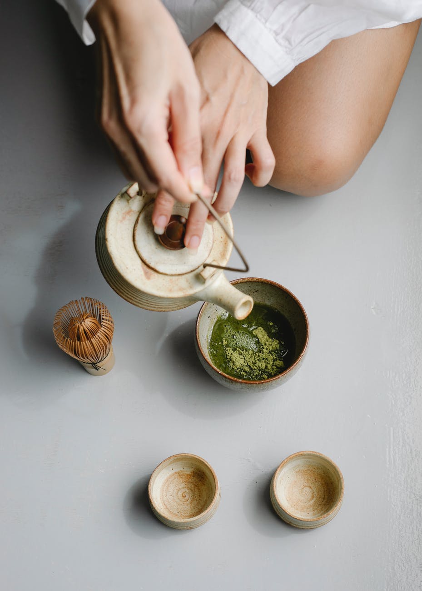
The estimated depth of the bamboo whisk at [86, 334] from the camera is 874 mm.
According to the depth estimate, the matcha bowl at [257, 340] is 937 mm from the camera.
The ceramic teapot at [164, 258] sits 783 mm from the camera.
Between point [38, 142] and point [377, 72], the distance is 425 mm.
